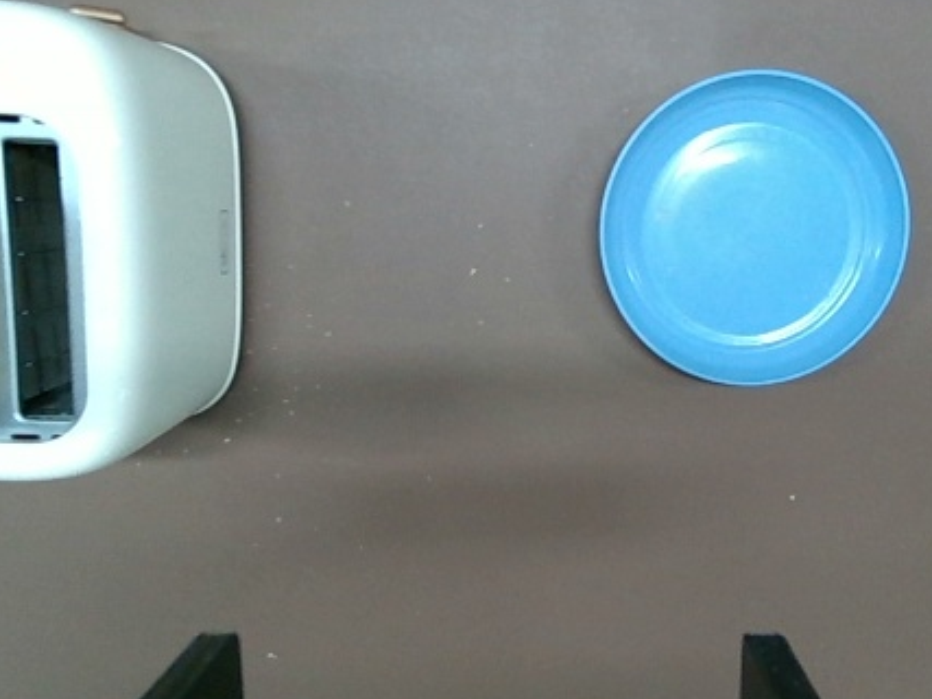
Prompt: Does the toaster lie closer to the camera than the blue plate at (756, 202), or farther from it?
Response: Closer.

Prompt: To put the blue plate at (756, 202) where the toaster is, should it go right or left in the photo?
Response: Left.

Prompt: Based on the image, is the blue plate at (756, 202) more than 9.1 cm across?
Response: Yes.

